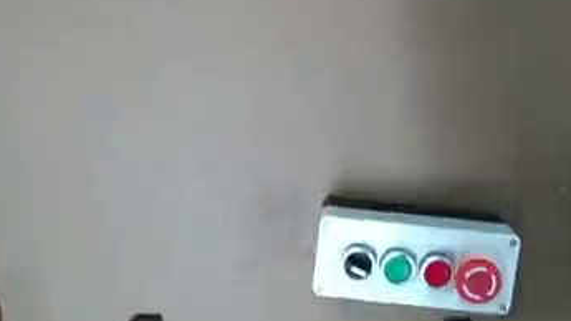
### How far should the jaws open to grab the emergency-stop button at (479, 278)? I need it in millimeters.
38mm

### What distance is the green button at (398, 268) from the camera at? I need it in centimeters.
53.5cm

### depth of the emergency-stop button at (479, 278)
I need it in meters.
0.526m

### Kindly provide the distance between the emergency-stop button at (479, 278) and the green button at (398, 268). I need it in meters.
0.067m

